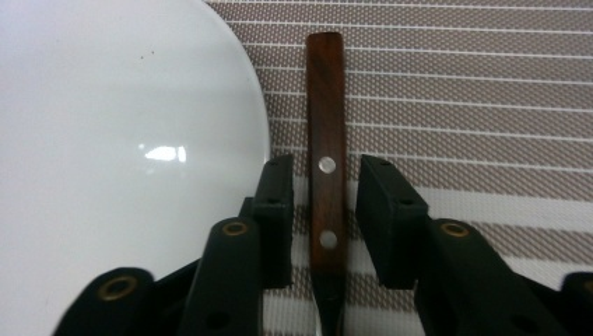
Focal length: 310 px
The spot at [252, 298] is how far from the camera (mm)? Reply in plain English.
The spot at [252, 298] is at a depth of 51 mm.
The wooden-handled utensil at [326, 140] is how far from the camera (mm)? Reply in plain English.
The wooden-handled utensil at [326, 140] is at a depth of 99 mm.
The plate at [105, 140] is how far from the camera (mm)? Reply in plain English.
The plate at [105, 140] is at a depth of 128 mm.
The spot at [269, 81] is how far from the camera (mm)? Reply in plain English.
The spot at [269, 81] is at a depth of 136 mm.
